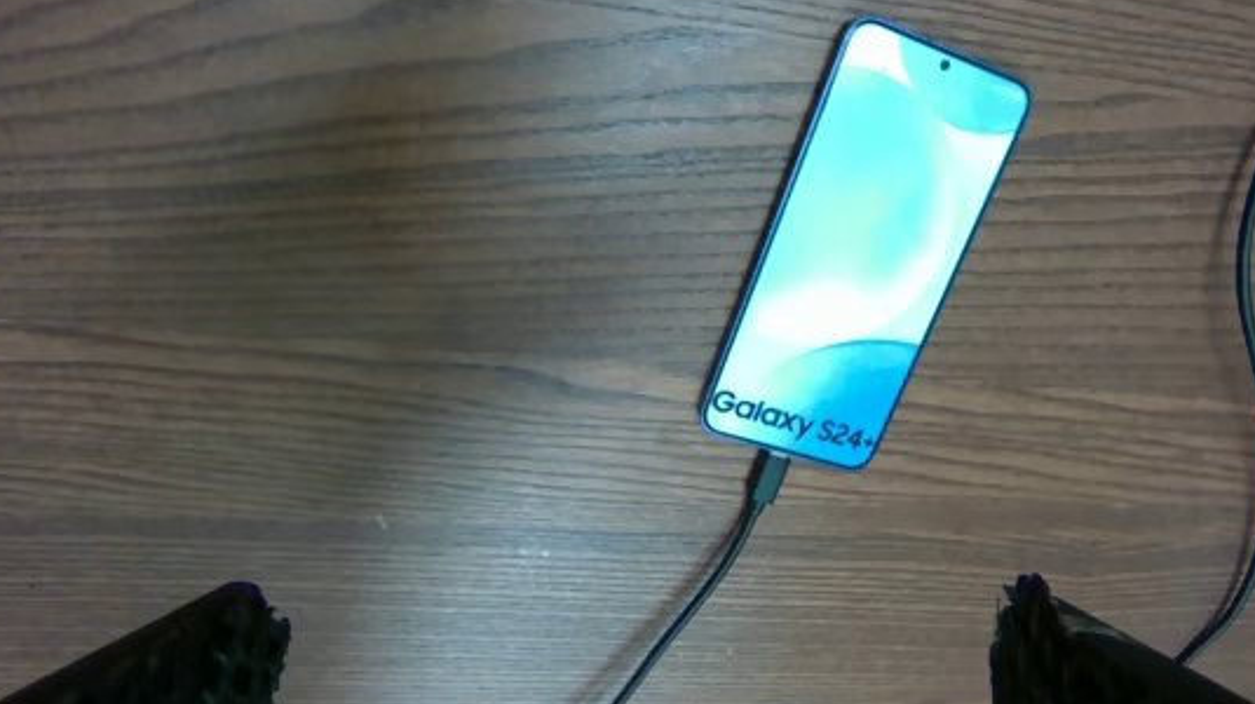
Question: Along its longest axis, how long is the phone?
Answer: approximately 161 mm

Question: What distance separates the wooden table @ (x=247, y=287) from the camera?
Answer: approximately 266 mm

